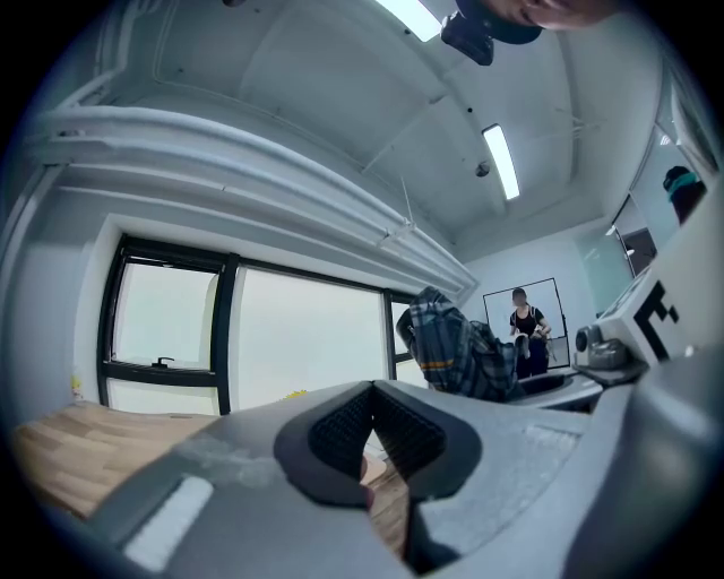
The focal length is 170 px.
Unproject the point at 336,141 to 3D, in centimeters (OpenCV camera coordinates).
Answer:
(-30.9, -164.8, 149.9)

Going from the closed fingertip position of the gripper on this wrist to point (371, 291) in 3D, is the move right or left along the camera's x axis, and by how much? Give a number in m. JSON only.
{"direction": "right", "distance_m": 0.073}

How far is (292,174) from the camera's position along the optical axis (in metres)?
0.748

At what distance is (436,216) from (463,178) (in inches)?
33.81

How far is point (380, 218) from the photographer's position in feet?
3.797

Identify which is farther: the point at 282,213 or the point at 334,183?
the point at 282,213

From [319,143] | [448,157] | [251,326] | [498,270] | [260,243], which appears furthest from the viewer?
[498,270]

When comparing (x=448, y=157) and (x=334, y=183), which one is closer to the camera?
(x=334, y=183)

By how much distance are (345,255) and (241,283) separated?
881 millimetres

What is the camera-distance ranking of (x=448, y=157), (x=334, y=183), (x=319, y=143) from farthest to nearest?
(x=448, y=157) > (x=319, y=143) > (x=334, y=183)

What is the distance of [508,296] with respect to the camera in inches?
86.33

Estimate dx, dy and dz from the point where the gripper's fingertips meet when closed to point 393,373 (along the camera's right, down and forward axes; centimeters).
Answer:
(31.3, 87.5, 169.7)

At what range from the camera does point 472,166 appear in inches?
69.37

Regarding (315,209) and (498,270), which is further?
(498,270)

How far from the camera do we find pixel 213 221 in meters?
0.813

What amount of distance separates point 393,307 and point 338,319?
795 mm

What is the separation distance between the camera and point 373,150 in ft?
5.362

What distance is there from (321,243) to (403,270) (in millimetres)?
1072

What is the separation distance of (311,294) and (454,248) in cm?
300.7

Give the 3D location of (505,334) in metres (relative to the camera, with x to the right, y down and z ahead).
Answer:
(2.124, 0.642, 2.116)

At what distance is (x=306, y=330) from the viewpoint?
55.02 inches

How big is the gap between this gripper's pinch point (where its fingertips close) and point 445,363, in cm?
6.1

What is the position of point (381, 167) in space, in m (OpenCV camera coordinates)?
(0.216, -1.577, 1.877)

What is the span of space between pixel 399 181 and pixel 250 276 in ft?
7.111

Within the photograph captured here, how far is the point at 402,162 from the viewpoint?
70.84 inches

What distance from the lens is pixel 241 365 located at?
3.310 feet

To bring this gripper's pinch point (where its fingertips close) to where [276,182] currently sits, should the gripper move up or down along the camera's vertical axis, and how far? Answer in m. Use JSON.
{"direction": "up", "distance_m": 0.672}
